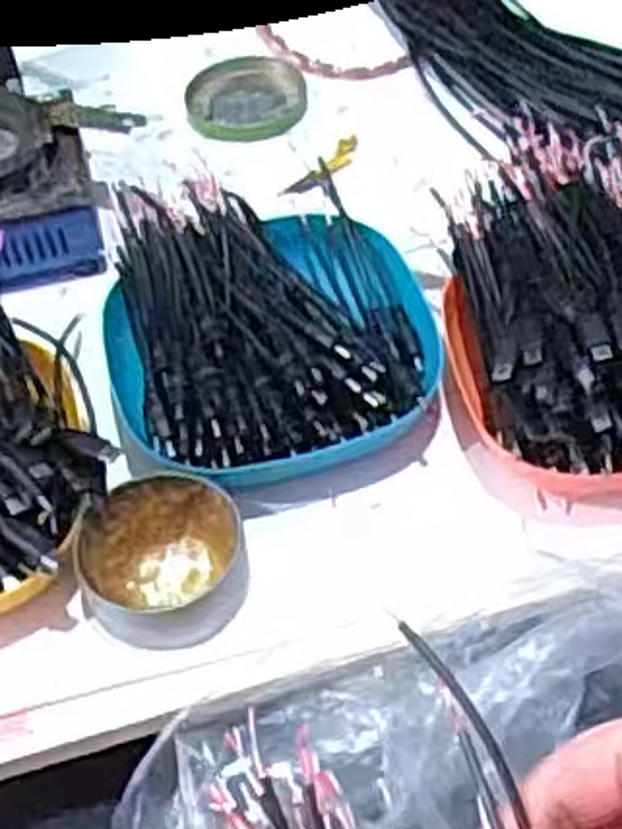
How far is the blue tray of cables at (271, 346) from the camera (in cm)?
51.5
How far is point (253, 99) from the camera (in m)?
0.66
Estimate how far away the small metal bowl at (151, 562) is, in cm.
45.8
